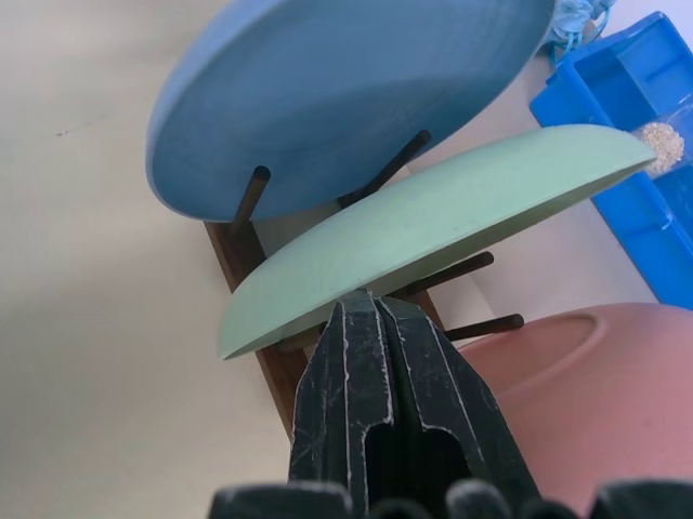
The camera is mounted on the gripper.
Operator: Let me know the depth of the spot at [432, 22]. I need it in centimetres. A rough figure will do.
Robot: 18 cm
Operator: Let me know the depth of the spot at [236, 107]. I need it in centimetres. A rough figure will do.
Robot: 17 cm
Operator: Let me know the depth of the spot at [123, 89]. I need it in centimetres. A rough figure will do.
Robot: 28 cm
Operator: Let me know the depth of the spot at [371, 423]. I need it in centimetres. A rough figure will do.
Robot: 6 cm
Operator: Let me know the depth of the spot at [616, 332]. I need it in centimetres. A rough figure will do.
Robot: 16 cm
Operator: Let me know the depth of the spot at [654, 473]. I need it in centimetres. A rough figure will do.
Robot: 10 cm
